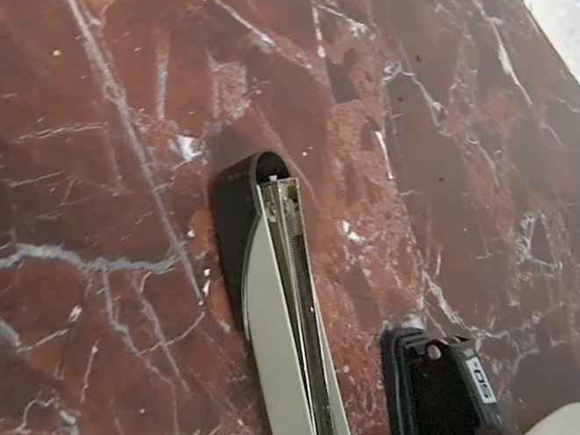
Q: depth from camera for the point at [5, 242]
Report lengths in cm.
A: 17.3cm
Q: depth from camera for the point at [175, 269]
Report lengths in cm.
A: 22.6cm
Q: depth from camera for the point at [317, 187]
Report lengths in cm.
A: 30.4cm
Q: depth from camera for the point at [43, 176]
Report lengths in cm.
A: 18.6cm
Q: depth from camera for the point at [159, 421]
Report lengths in cm.
A: 21.2cm
